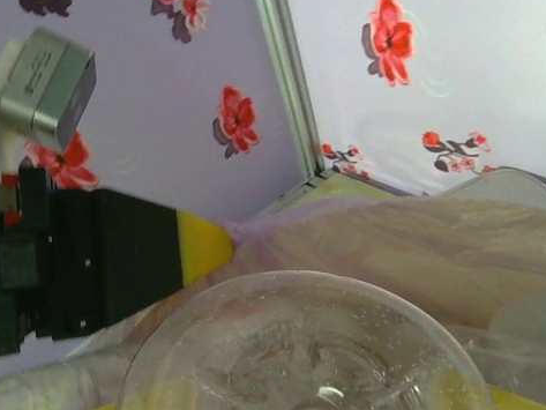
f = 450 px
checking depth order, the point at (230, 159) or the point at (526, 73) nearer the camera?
the point at (526, 73)
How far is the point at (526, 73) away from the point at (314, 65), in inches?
13.7 in
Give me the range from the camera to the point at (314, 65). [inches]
29.1 in
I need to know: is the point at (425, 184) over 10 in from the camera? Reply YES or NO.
YES
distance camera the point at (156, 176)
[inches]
27.7 in
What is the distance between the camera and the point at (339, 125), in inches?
30.3 in
